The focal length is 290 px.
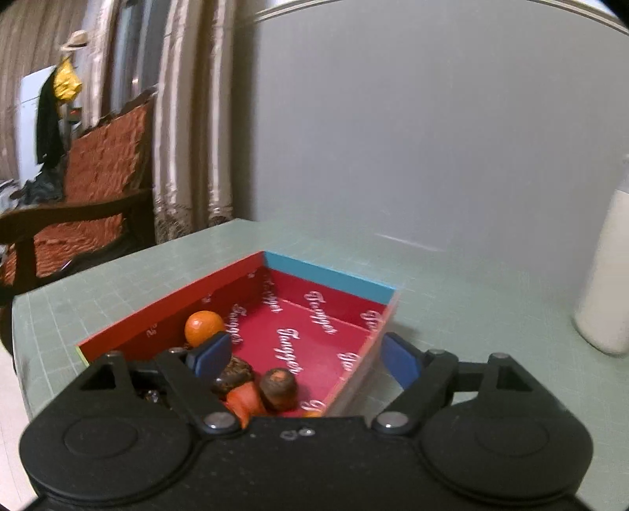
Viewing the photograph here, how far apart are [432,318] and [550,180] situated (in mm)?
306

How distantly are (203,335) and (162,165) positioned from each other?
0.57 meters

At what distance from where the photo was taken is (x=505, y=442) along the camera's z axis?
0.137ft

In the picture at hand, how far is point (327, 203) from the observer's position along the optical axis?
603mm

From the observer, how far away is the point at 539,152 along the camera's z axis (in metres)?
0.33

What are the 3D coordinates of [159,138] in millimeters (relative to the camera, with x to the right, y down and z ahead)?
(-371, -323, 615)

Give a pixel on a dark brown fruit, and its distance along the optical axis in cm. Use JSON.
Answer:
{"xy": [278, 388], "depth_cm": 20.3}

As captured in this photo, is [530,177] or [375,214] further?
[375,214]

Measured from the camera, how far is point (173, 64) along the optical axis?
532 millimetres

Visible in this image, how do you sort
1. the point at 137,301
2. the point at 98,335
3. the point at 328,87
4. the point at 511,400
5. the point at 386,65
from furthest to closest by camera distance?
the point at 328,87
the point at 386,65
the point at 137,301
the point at 98,335
the point at 511,400

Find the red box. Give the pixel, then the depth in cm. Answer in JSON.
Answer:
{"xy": [168, 314], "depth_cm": 24.5}

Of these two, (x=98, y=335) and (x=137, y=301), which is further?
(x=137, y=301)

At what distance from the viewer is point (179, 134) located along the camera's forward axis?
603 millimetres

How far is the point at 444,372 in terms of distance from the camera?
0.08 meters

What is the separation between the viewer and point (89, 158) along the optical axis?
3.622ft

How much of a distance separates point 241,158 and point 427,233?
49.3 centimetres

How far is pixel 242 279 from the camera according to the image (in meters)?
0.33

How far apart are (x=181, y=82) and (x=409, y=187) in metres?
0.57

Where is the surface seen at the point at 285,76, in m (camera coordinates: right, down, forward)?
(-0.050, -0.434, 0.562)
